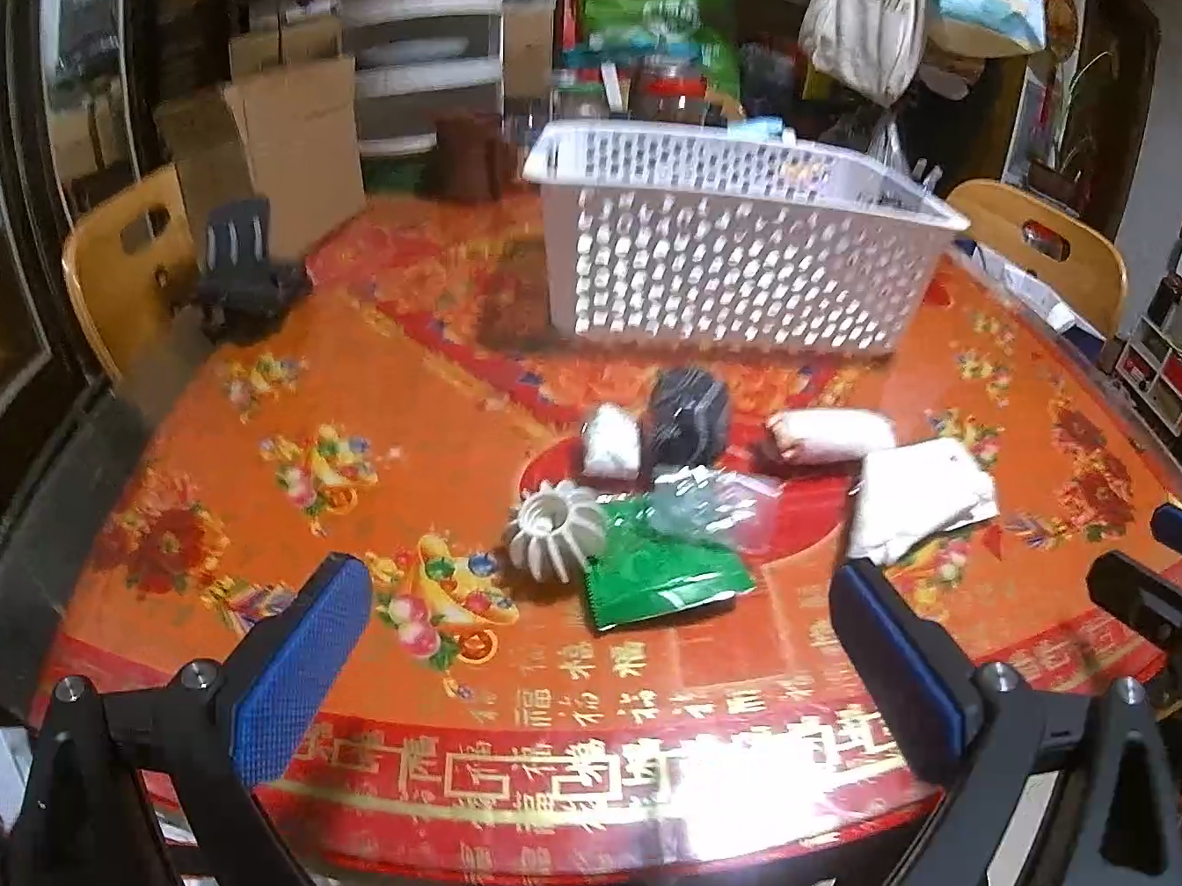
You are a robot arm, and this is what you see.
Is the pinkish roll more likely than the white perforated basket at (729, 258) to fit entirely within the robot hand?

Yes.

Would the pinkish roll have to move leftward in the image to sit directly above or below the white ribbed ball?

Yes.

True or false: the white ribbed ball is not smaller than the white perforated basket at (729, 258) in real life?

False.

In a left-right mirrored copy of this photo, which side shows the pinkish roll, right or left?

Left.

